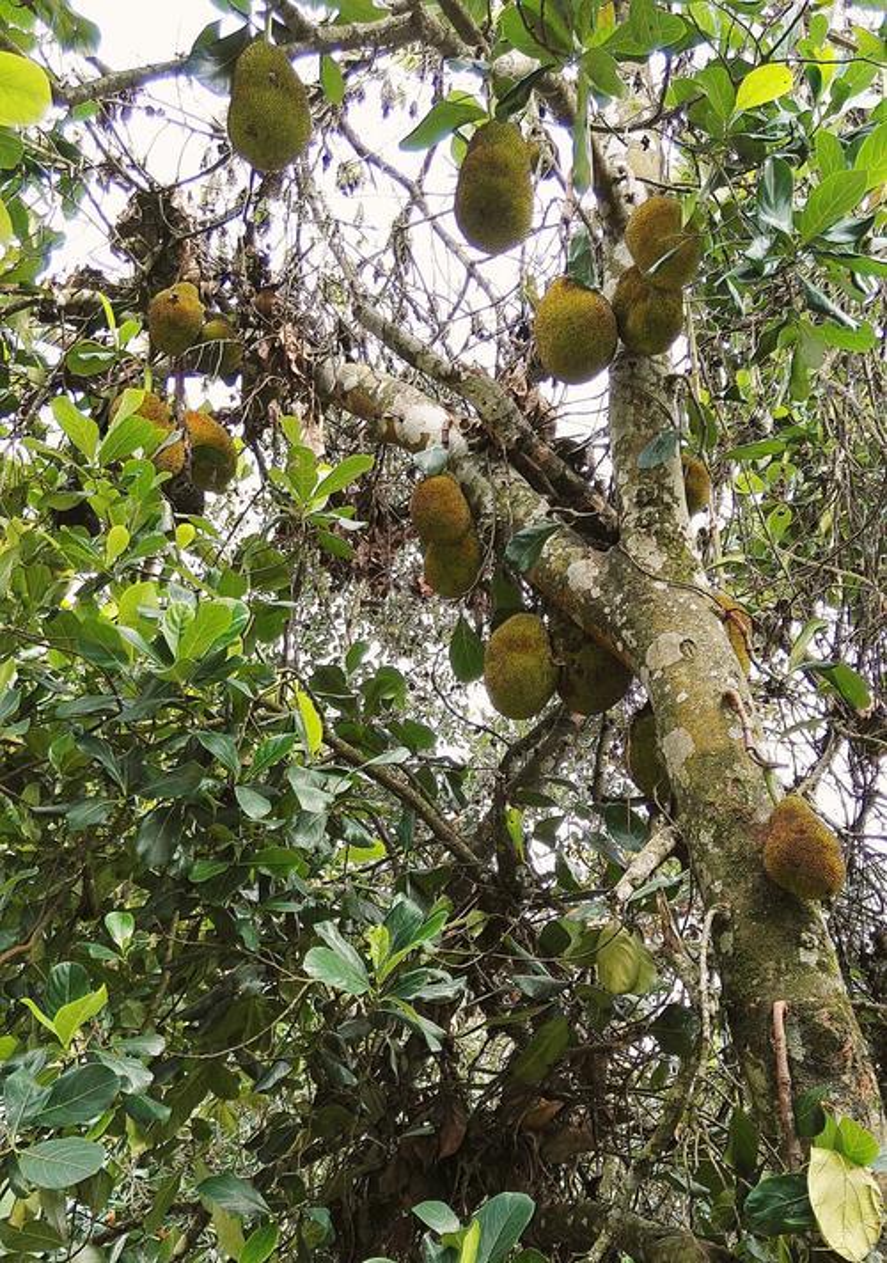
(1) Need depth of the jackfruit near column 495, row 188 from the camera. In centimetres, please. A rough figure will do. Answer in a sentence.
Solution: The distance from the camera to the jackfruit near column 495, row 188 is 437 cm.
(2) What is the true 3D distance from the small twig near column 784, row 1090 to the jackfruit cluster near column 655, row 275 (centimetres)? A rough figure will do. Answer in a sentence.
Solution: The 3D distance between the small twig near column 784, row 1090 and the jackfruit cluster near column 655, row 275 comes to 212 cm.
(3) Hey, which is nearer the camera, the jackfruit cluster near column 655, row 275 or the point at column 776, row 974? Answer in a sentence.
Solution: From the camera's viewpoint, the closer of the jackfruit cluster near column 655, row 275 and the point at column 776, row 974 is the point at column 776, row 974.
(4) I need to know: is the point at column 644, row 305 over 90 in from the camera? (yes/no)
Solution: yes
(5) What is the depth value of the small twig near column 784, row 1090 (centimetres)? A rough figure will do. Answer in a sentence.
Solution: The depth of the small twig near column 784, row 1090 is 309 cm.
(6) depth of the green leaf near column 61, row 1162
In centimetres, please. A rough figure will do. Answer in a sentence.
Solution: The distance from the camera to the green leaf near column 61, row 1162 is 291 cm.
